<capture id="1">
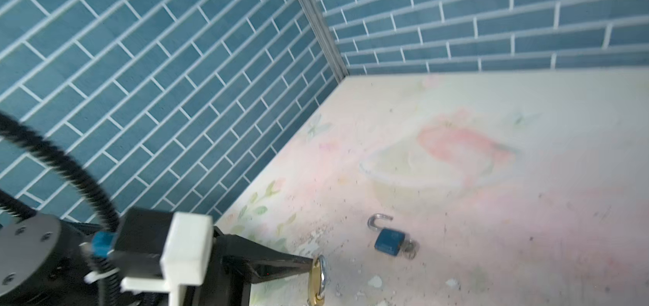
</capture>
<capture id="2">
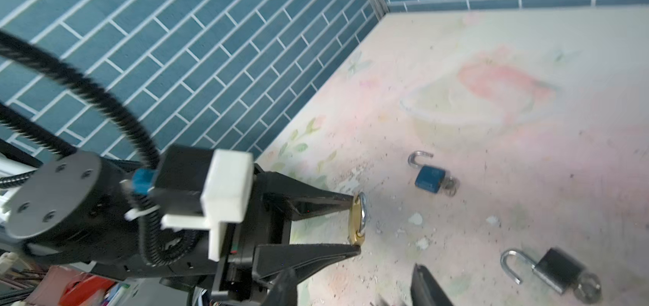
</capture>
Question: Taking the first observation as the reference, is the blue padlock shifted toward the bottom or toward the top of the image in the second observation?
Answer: toward the top

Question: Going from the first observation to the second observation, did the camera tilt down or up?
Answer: down

